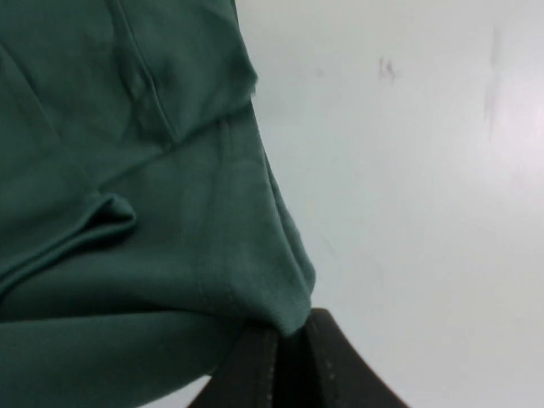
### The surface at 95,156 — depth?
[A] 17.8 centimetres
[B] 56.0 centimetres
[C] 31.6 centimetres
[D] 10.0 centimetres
A

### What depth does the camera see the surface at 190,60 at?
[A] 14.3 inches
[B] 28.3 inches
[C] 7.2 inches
C

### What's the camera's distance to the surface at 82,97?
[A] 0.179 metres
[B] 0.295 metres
A

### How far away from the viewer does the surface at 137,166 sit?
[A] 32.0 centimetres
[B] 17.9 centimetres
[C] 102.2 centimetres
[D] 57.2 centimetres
B

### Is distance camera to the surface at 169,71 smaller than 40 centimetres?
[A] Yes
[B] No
A

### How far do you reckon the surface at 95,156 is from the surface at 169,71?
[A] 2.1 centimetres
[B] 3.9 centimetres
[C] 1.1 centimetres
B

